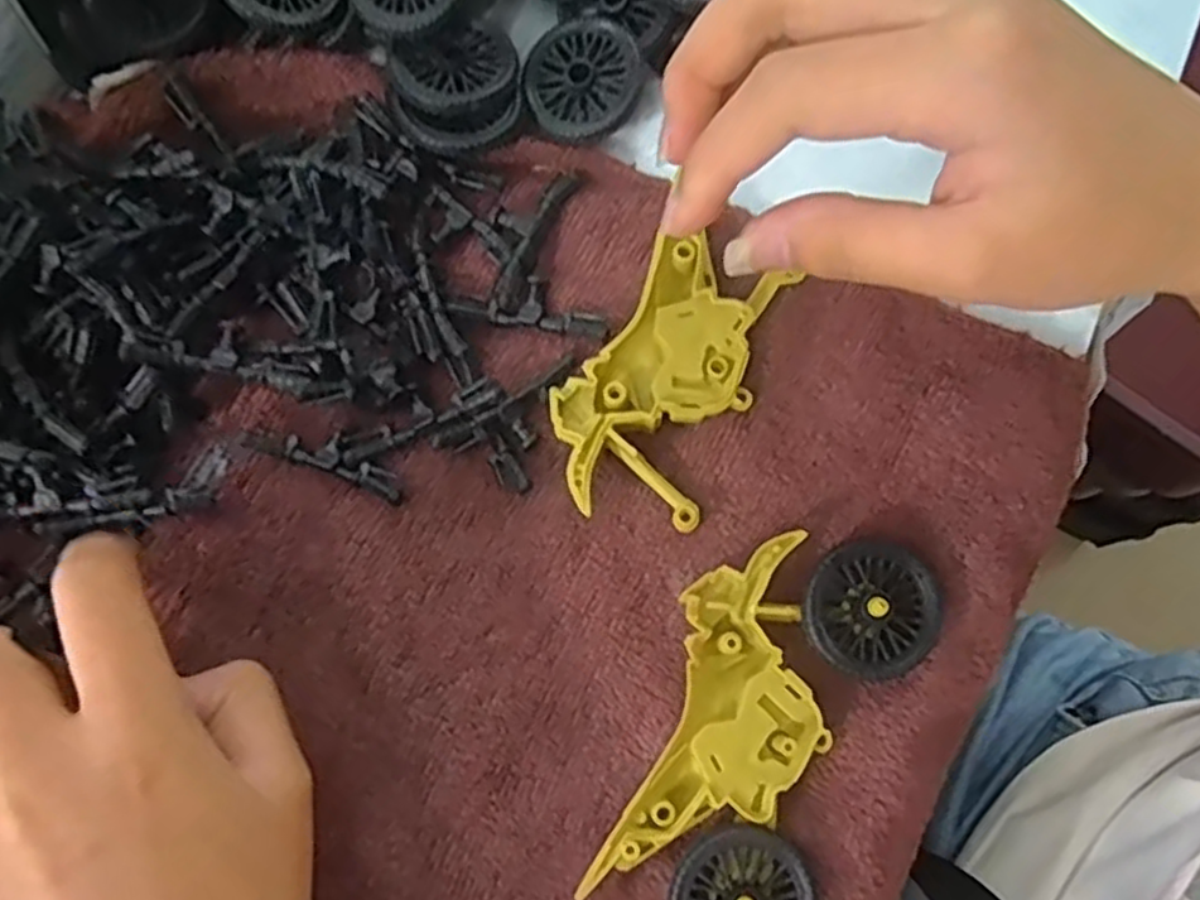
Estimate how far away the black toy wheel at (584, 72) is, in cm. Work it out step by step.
Edges: (584, 16), (584, 143)
True size ≈ 4.0 cm
Apparent size = 143 - 16 = 127 px
Focal length ≈ 860 px
Depth = focal length · true size / apparent size = 860 · 4.0 / 127 = 27.1 cm
